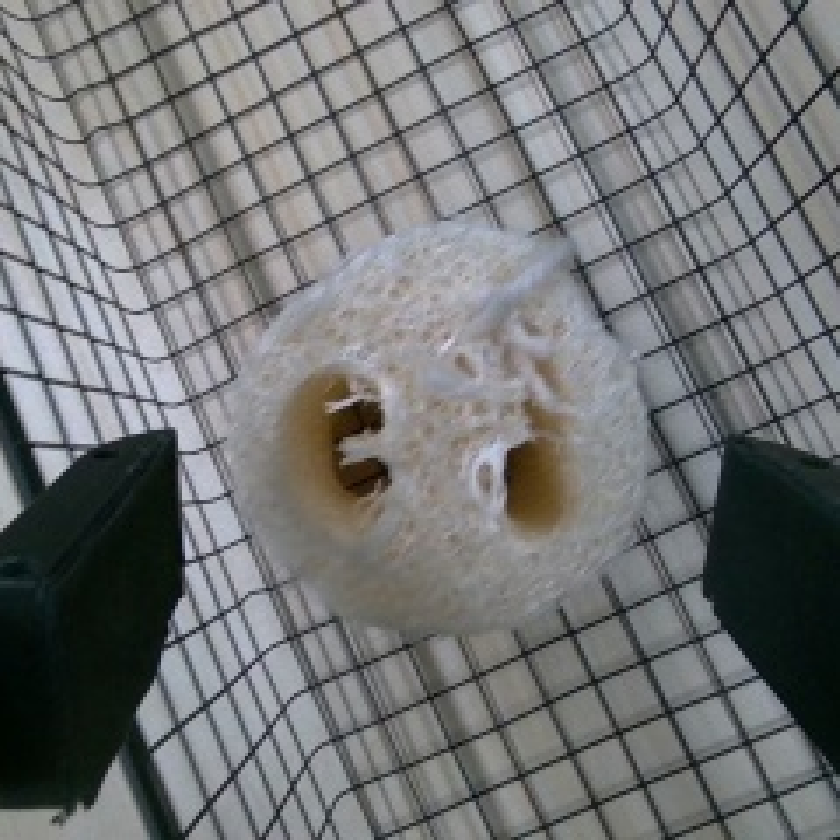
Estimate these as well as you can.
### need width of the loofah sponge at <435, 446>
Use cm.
approximately 5.9cm

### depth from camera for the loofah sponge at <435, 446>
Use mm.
approximately 110mm

